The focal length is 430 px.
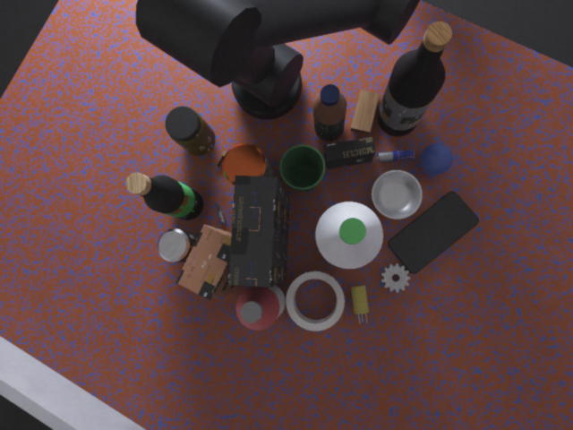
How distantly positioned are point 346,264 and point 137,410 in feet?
1.709

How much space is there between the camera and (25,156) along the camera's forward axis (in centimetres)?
87.4

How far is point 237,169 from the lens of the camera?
0.718 meters

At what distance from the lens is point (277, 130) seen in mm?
832

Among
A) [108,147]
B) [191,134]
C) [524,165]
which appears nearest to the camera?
[191,134]

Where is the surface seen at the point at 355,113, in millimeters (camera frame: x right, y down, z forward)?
(129, -189, 804)

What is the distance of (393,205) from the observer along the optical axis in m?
0.793

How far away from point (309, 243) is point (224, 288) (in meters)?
0.187

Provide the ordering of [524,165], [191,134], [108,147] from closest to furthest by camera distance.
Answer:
1. [191,134]
2. [524,165]
3. [108,147]

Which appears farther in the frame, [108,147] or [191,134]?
[108,147]

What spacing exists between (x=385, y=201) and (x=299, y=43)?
1.152 ft

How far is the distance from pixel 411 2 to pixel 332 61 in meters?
0.216

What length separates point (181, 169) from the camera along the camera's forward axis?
84.1 cm

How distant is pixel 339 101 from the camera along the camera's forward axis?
2.237 ft

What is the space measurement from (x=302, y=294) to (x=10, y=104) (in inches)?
27.92

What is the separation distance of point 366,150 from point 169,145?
38.2cm

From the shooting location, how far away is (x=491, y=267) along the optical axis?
77.0 centimetres

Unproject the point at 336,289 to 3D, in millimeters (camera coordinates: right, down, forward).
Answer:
(85, 128, 743)

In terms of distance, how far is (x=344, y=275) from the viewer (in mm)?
792

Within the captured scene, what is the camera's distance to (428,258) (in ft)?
2.537

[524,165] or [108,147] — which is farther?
[108,147]

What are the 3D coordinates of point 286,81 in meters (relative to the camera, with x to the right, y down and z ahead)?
(0.001, -0.228, 0.743)

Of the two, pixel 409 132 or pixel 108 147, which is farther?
pixel 108 147
